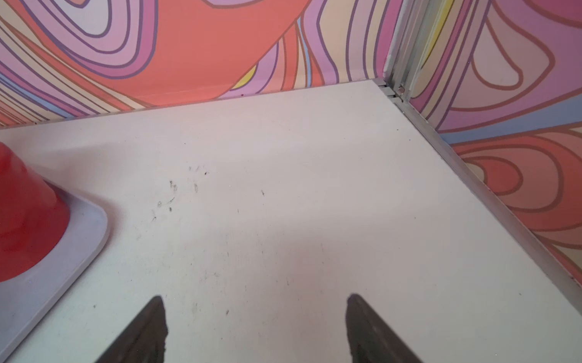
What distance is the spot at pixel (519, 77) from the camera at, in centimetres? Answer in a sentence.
Along the camera's viewing axis, the spot at pixel (519, 77) is 29.8 centimetres out.
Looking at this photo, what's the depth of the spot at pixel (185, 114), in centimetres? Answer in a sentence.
In camera coordinates, the spot at pixel (185, 114) has a depth of 35.5 centimetres.
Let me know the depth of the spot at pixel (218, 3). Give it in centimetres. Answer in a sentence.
The distance from the camera to the spot at pixel (218, 3) is 32.5 centimetres.
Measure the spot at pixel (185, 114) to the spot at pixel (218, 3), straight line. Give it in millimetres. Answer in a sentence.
The spot at pixel (185, 114) and the spot at pixel (218, 3) sit about 150 millimetres from each other.
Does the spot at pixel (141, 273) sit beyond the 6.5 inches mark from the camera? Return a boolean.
True
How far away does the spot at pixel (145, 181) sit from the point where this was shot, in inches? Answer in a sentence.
In camera coordinates, the spot at pixel (145, 181) has a depth of 10.7 inches.
